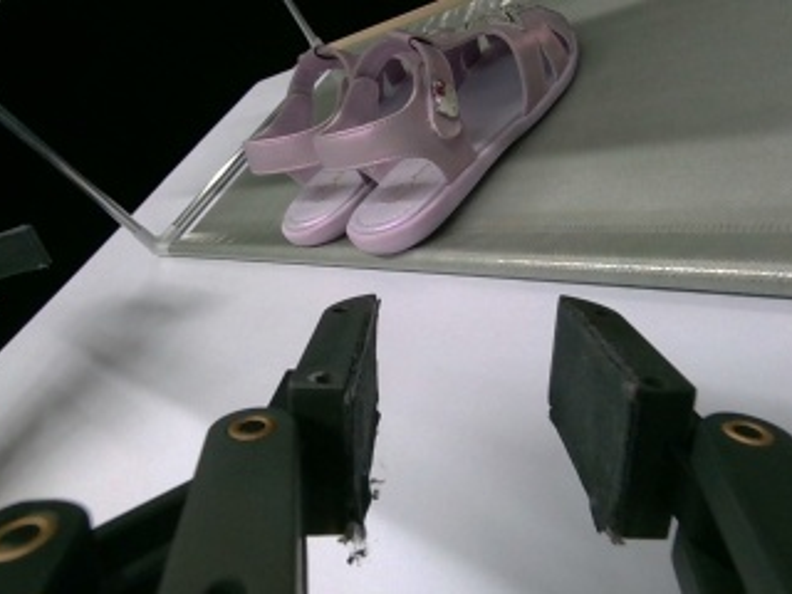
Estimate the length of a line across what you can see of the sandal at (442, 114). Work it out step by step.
Physical size ≈ 8.2 cm
Edge pixels: (372, 48), (493, 162)
Size in pixels = sqrt((493 - 372)^2 + (162 - 48)^2) = 166 px
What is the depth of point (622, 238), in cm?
19.1
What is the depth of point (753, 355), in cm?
14.5
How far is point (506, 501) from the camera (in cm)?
15.8
